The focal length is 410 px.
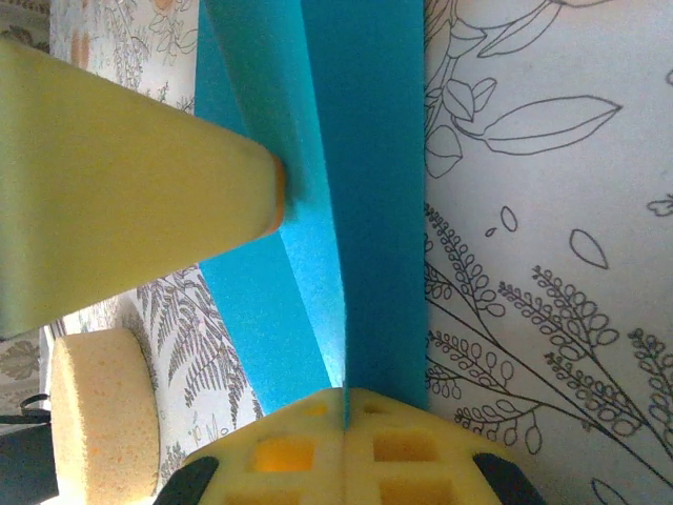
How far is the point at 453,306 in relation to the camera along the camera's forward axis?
7.9 cm

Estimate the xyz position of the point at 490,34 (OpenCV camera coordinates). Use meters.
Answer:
(0.026, -0.038, 0.071)

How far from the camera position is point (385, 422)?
0.07 meters

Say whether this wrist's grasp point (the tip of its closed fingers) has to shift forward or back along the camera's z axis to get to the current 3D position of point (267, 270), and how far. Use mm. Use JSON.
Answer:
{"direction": "forward", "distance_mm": 27}

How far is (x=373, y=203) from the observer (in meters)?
0.08

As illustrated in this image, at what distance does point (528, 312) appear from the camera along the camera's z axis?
68 millimetres

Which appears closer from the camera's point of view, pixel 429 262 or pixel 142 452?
pixel 429 262

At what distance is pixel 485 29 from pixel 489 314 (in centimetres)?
5.0

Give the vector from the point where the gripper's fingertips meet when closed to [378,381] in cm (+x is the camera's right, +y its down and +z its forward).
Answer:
(0.7, -0.9, -0.8)

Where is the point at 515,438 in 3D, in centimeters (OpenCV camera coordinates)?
(3.1, 3.2, 7.1)

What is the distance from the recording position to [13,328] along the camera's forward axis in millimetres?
49

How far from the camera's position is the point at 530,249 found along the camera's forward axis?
0.221ft

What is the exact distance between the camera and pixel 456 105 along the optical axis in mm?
76

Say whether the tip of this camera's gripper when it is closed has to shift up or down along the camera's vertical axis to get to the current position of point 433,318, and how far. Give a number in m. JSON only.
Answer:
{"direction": "up", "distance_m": 0.022}

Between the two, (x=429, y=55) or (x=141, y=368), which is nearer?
(x=429, y=55)

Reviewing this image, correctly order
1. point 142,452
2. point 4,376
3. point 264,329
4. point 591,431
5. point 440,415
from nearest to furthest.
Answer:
point 591,431
point 440,415
point 264,329
point 142,452
point 4,376

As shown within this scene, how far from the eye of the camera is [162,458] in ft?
0.69

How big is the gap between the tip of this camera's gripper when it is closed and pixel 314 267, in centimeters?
3.3

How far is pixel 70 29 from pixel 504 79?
0.41 meters

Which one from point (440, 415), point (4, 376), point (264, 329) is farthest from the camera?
point (4, 376)

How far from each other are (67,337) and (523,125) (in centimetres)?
25.2

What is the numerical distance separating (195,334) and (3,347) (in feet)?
1.98

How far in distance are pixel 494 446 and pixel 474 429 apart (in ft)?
0.04

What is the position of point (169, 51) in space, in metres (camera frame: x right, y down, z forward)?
(-0.076, -0.090, 0.181)

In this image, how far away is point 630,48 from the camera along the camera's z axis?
0.184 feet
